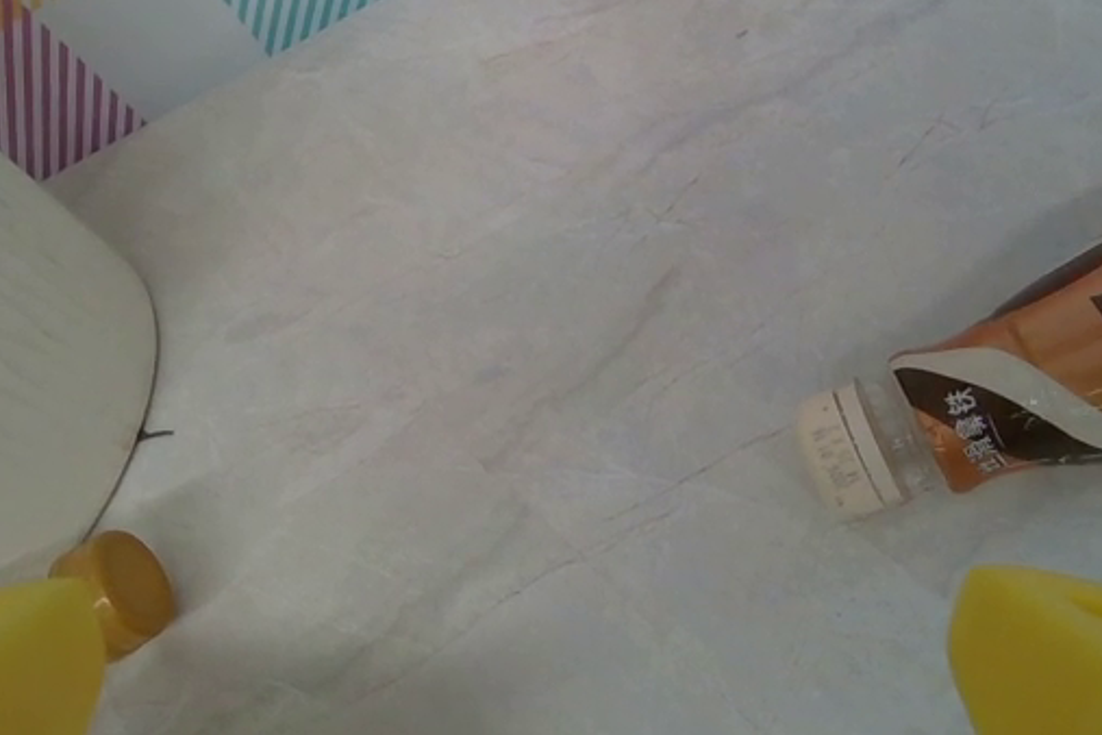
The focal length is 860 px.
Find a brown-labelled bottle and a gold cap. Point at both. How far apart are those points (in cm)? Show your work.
Brown-labelled bottle: at (1083, 359), depth: about 19.0 cm
Gold cap: at (116, 581), depth: about 27.7 cm
Offset across the image: about 26.9 cm
Depth offset = 27.7 - 19.0 = 8.7 cm
Total distance = sqrt(offset across the image^2 + depth offset^2) = sqrt(26.9^2 + 8.7^2) = 28.3 cm
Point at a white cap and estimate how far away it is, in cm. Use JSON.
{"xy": [855, 451], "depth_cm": 21.3}
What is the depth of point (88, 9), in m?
0.448
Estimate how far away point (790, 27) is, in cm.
33.4
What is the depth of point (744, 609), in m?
0.231
